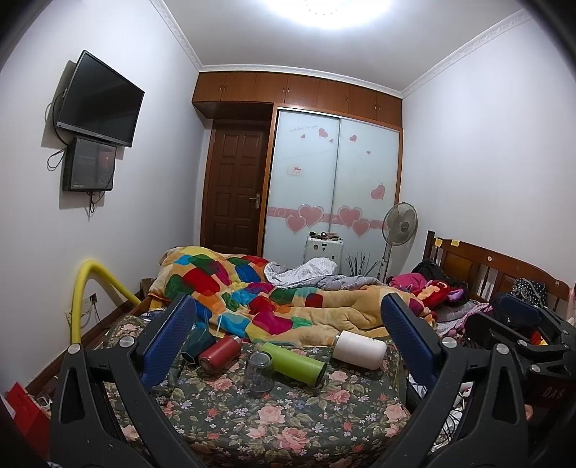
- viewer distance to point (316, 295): 103 cm
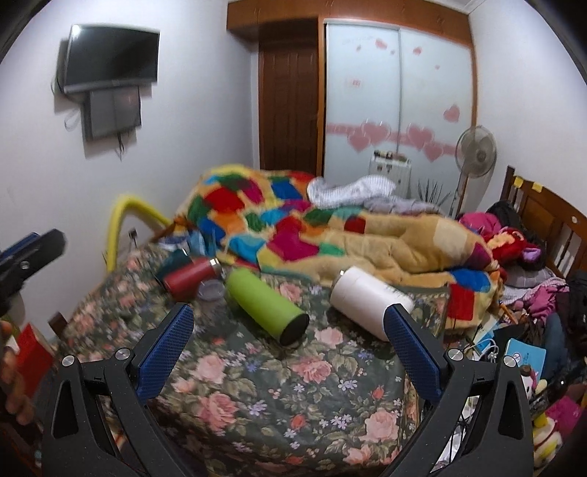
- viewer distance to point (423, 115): 156 cm
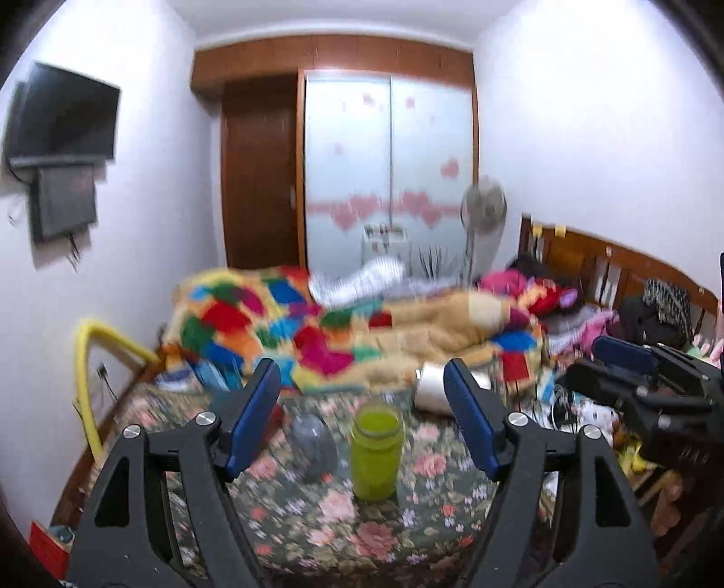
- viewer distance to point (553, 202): 134 cm
